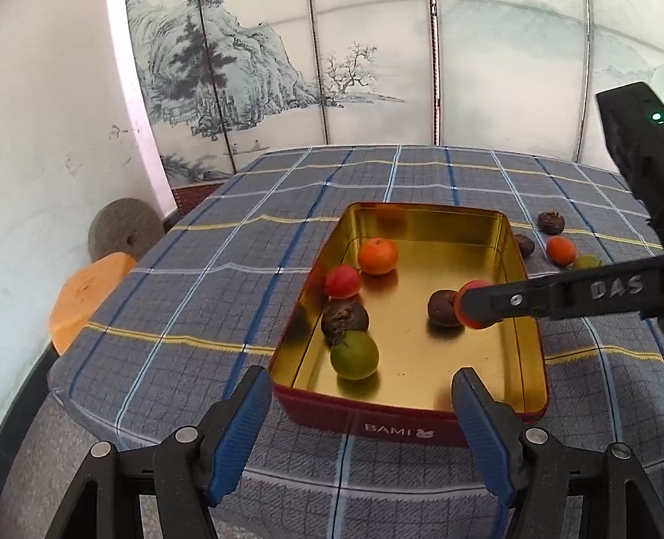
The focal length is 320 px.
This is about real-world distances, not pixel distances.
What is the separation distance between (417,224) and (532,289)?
0.740ft

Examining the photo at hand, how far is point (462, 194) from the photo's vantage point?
45.2 cm

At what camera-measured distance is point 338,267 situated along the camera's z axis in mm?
296

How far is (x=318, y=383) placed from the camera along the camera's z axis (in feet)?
0.767

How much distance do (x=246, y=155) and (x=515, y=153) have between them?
1.180 m

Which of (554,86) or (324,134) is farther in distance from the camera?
(324,134)

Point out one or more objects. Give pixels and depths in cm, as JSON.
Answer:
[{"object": "checked cloth", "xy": [235, 258], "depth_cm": 38.8}, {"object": "dark brown fruit", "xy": [443, 307], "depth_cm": 25.1}, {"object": "orange fruit", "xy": [378, 256], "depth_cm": 30.6}]

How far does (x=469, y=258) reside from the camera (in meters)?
0.326

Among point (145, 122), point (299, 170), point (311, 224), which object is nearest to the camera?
point (311, 224)

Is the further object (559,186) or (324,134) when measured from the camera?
(324,134)

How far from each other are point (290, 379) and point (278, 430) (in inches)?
1.58

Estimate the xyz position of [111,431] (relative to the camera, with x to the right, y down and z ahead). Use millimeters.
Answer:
(-209, 144, 214)

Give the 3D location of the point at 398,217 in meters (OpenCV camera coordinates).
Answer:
(0.074, -0.059, 0.348)

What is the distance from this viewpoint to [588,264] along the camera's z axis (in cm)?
25.2

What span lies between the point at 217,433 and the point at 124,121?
6.177 ft

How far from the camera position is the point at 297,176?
1.913ft

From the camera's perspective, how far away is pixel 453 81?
0.807 meters

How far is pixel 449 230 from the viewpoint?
339 millimetres
